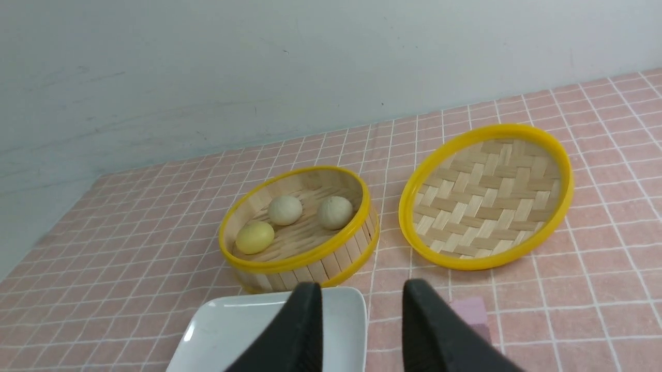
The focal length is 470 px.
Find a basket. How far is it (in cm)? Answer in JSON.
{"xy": [318, 254], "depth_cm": 58.6}
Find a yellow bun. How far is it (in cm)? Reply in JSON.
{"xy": [254, 239], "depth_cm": 66.3}
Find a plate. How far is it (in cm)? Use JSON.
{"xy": [228, 323], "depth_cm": 61.6}
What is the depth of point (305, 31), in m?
0.86
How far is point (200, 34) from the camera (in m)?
0.90
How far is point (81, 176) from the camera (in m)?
1.21
